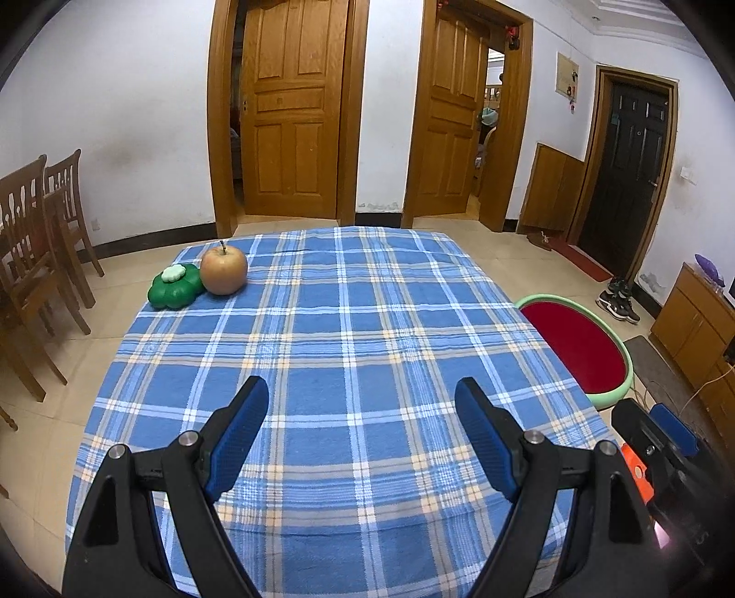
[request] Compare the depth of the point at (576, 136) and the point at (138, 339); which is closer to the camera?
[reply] the point at (138, 339)
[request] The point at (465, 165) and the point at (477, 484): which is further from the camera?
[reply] the point at (465, 165)
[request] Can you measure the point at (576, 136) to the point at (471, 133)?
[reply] 3.6 feet
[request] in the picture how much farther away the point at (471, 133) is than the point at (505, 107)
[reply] 1.2 feet
